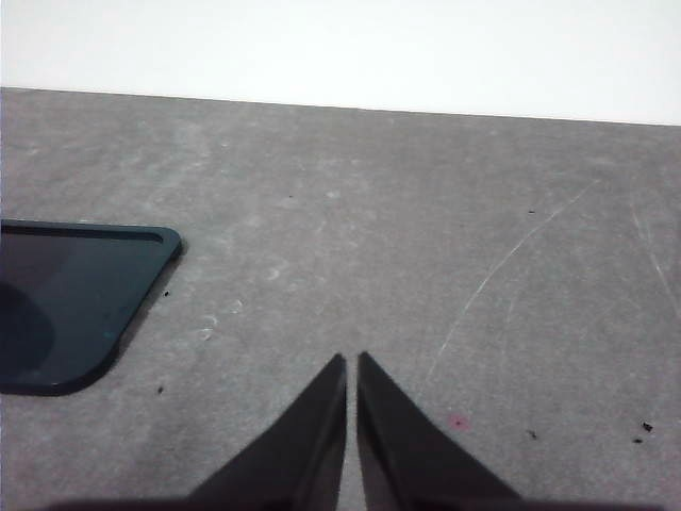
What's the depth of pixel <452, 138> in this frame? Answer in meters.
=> approximately 0.594 m
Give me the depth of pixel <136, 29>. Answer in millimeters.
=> approximately 639 mm
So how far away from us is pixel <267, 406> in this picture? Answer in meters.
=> approximately 0.252 m
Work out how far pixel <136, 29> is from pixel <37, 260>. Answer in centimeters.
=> approximately 42.4 cm
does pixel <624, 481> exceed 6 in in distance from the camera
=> yes
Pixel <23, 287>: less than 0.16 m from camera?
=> no
